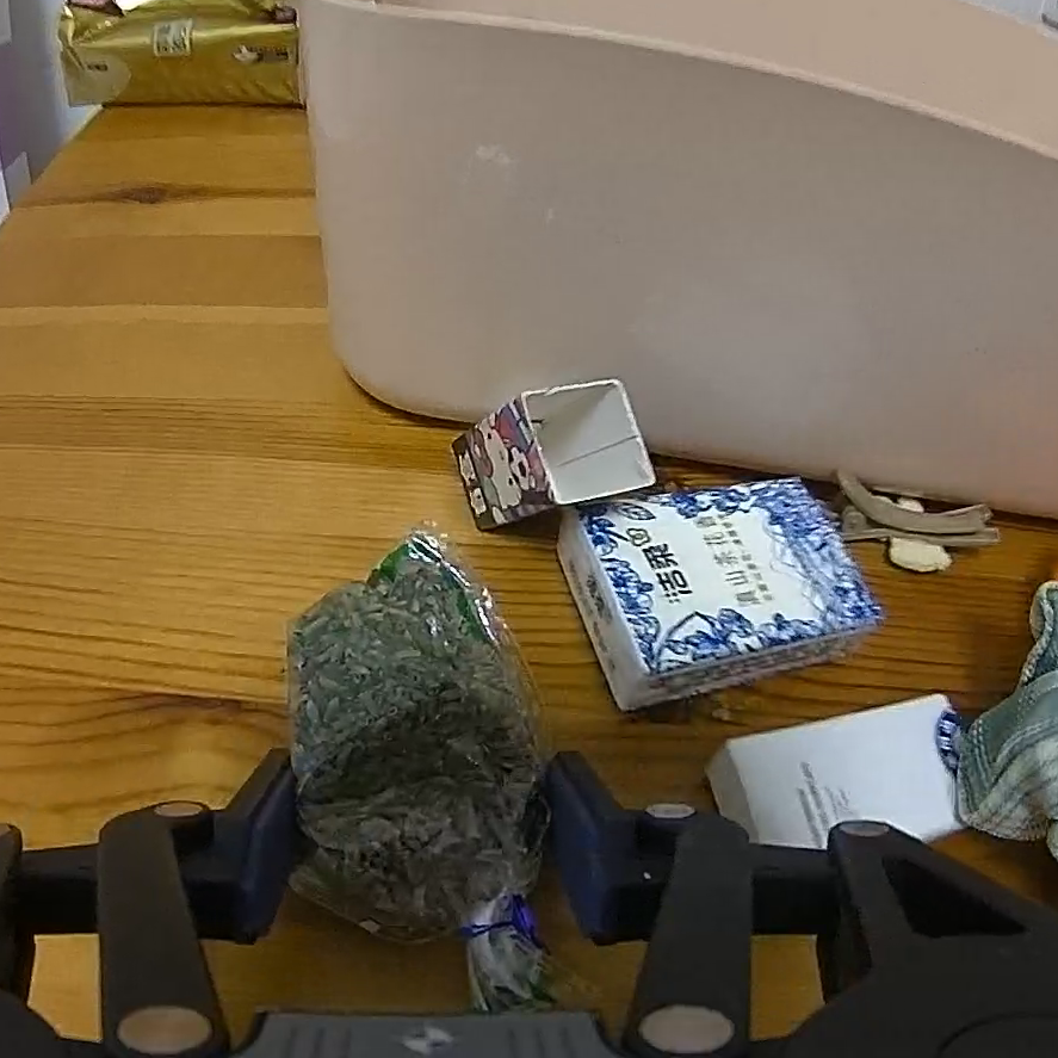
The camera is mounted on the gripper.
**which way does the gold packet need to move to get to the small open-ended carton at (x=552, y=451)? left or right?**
right

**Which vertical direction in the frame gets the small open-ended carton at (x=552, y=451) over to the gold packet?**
up

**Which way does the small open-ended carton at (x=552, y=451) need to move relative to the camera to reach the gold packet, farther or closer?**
farther

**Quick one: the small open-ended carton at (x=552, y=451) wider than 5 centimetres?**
no

